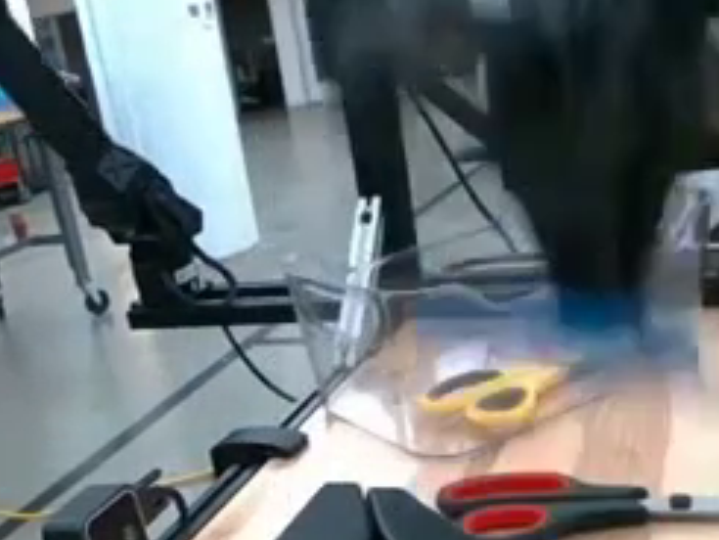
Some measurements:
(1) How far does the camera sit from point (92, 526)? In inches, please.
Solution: 17.2 in
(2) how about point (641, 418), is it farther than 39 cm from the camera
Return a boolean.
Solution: true
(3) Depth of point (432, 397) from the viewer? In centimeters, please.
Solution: 59.9 cm
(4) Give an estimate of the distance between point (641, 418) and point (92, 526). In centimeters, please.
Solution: 32.9 cm
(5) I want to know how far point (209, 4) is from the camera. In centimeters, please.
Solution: 485.3 cm
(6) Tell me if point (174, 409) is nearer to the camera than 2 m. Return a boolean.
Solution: false
